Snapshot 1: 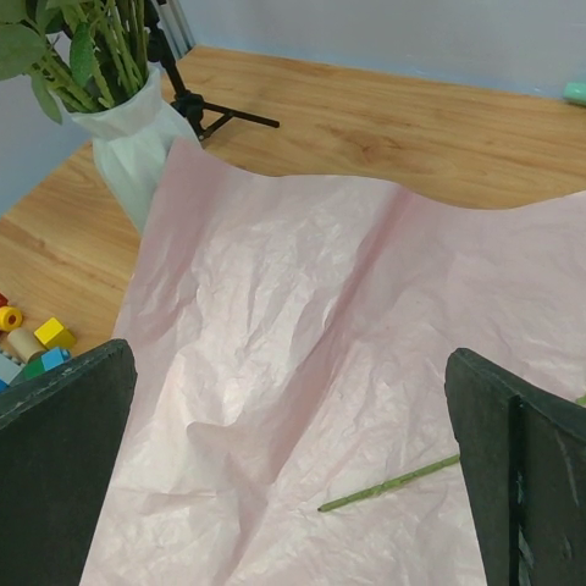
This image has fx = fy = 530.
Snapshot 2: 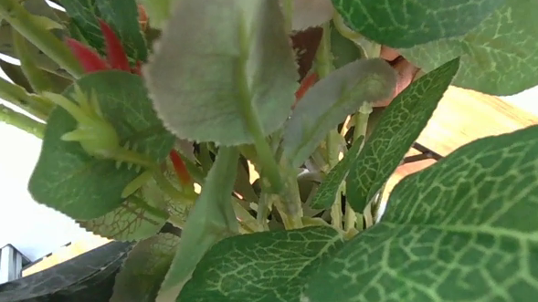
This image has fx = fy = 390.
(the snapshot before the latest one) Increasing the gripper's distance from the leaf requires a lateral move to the right.
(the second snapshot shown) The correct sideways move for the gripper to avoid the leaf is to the left.
